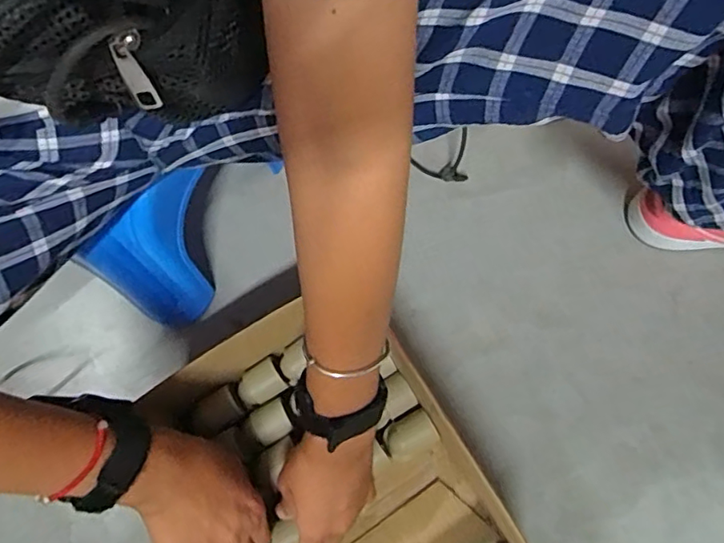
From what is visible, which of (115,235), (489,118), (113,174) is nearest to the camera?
(489,118)

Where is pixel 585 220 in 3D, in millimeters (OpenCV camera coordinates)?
(254, -58, 616)

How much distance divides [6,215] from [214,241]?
0.312 meters

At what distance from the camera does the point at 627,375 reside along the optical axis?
1.783ft

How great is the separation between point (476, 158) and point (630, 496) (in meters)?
0.388

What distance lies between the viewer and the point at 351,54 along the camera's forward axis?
0.716 feet

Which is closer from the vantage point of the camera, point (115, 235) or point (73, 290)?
point (115, 235)

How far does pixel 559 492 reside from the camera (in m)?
0.526

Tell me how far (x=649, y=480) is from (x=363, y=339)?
1.211ft

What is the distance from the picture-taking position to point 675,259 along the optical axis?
589 millimetres

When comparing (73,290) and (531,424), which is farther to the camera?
(73,290)

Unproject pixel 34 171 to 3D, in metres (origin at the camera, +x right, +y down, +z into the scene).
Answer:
(-0.193, -0.059, 0.341)

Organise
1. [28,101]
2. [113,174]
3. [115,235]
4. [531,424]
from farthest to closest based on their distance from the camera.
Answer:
[531,424] > [115,235] > [113,174] > [28,101]

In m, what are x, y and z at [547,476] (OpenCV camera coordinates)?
(0.181, 0.200, 0.533)

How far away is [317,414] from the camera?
372 mm

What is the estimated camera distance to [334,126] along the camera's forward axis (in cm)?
24.6

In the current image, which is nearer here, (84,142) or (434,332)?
(84,142)

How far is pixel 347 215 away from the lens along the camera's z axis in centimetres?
27.7

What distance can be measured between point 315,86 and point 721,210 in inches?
15.87

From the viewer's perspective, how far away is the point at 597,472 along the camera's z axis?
0.524 m

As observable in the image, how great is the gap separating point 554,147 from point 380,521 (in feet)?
1.495

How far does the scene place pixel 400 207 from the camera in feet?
0.929
